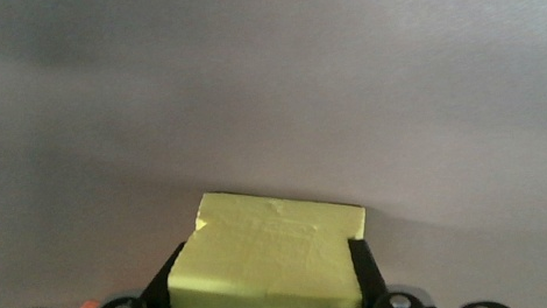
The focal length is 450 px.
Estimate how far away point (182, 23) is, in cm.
16.2
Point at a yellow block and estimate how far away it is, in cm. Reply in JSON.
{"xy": [265, 289], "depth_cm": 12.0}
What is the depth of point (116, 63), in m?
0.167
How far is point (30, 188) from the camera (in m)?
0.182
